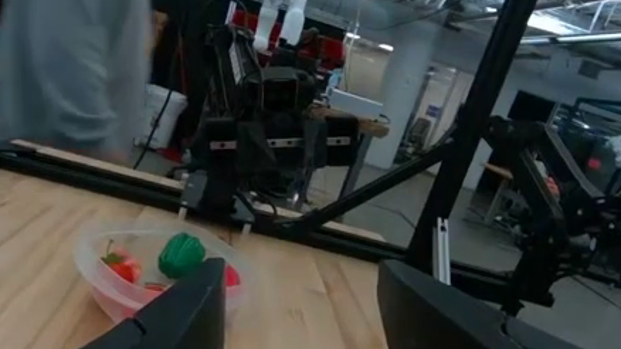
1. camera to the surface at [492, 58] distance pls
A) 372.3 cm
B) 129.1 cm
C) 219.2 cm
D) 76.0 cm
D
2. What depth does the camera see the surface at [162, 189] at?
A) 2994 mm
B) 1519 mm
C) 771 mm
C
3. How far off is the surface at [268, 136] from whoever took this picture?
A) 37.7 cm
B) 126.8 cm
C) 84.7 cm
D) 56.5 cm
D
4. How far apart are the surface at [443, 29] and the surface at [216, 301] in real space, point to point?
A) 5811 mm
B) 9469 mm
A
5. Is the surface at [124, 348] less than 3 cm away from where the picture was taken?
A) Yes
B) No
B
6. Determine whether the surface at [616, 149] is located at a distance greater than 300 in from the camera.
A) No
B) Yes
A
